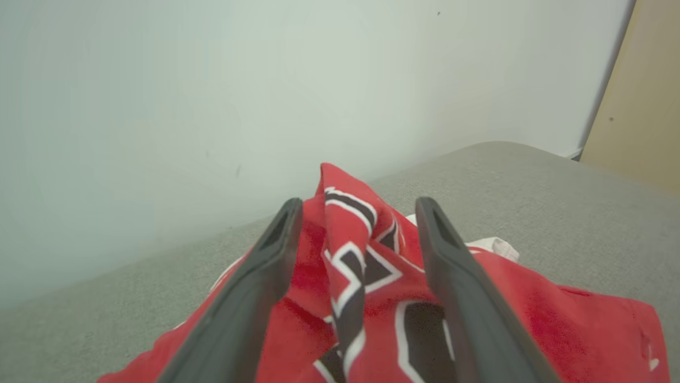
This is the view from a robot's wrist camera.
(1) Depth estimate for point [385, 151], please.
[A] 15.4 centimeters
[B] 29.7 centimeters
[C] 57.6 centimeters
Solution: [C] 57.6 centimeters
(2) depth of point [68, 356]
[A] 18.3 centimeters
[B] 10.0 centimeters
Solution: [A] 18.3 centimeters
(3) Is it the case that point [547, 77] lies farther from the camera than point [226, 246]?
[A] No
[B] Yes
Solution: [B] Yes
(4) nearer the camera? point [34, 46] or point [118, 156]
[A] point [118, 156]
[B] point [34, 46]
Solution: [B] point [34, 46]
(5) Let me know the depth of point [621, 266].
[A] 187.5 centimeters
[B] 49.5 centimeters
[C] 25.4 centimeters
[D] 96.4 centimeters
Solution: [C] 25.4 centimeters
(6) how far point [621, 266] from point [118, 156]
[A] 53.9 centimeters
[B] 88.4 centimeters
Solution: [A] 53.9 centimeters
